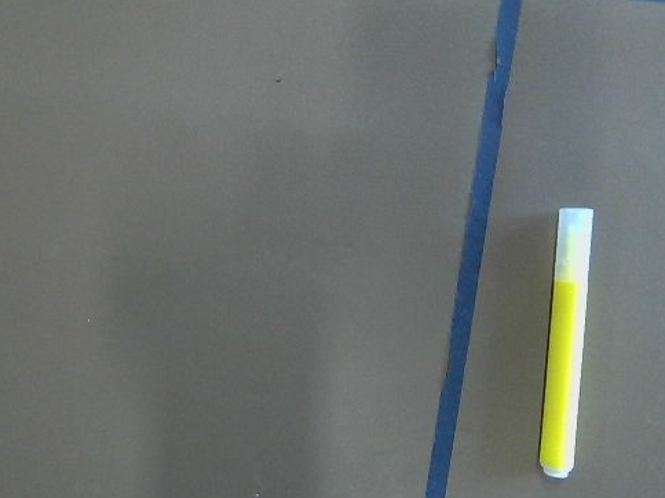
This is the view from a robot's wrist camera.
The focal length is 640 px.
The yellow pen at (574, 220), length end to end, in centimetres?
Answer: 13.3
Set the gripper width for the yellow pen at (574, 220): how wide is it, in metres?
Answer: 0.016
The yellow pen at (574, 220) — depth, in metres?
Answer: 0.306
